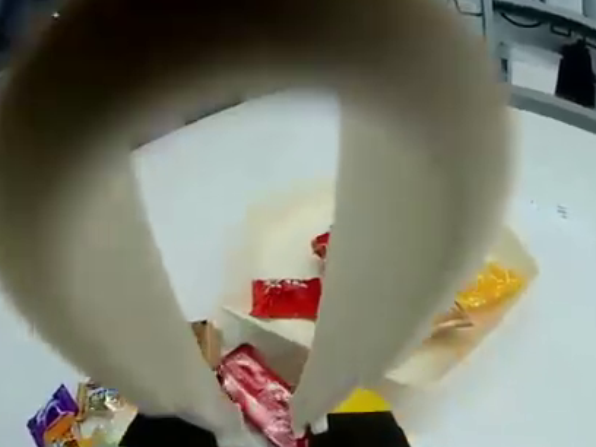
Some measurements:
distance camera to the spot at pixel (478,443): 106 millimetres
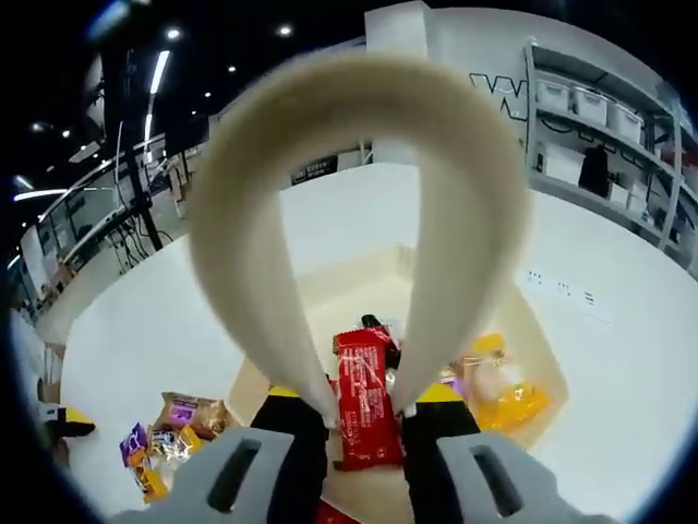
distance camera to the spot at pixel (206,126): 1754 millimetres
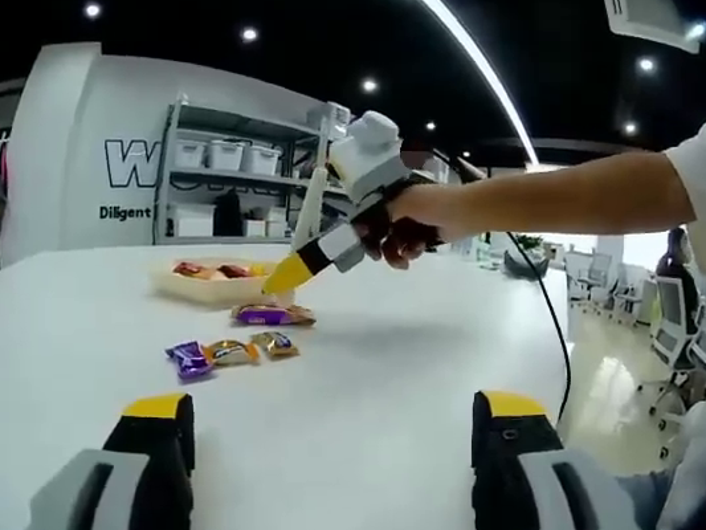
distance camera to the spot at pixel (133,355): 167 millimetres
